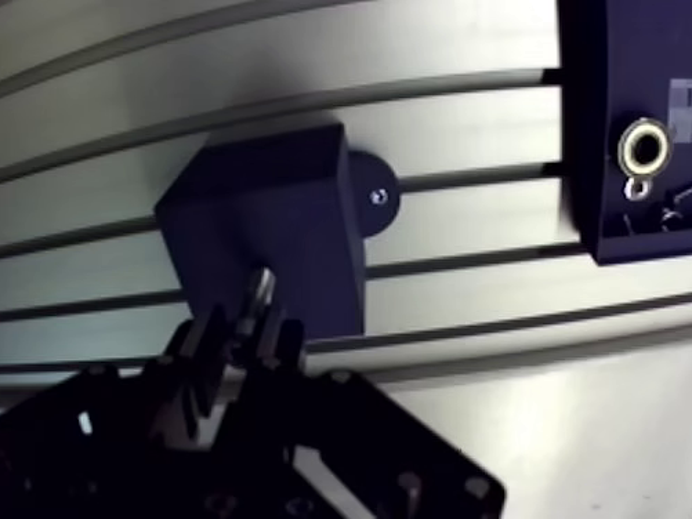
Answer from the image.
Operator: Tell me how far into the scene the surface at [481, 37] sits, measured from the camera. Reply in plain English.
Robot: Measured from the camera, the surface at [481, 37] is 9.0 in away.
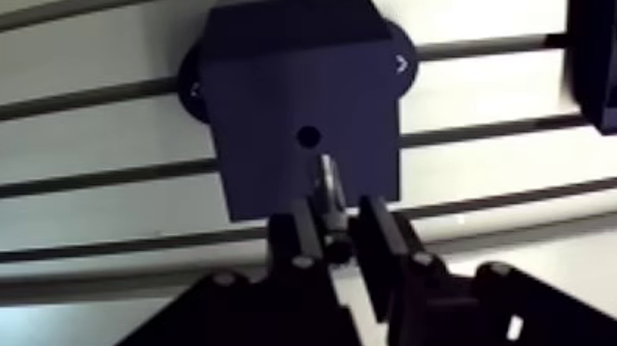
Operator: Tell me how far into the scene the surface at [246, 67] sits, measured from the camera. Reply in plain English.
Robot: Measured from the camera, the surface at [246, 67] is 8.6 in away.
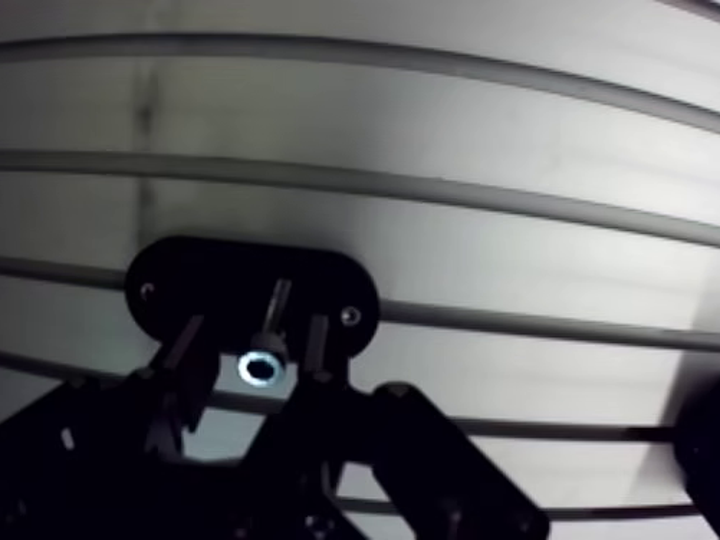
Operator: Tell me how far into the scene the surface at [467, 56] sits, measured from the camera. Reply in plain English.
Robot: Measured from the camera, the surface at [467, 56] is 7.8 in away.
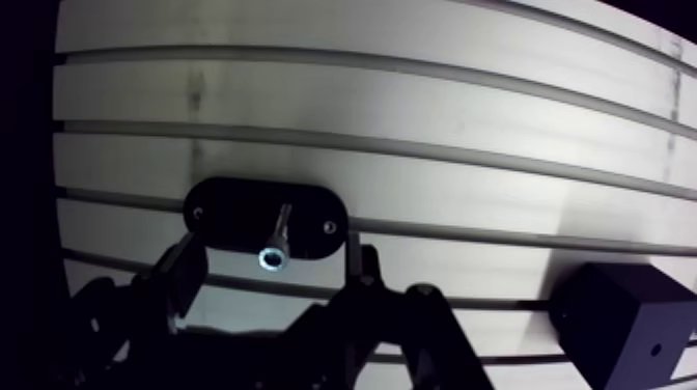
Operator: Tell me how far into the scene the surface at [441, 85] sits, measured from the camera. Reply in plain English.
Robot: Measured from the camera, the surface at [441, 85] is 8.9 in away.
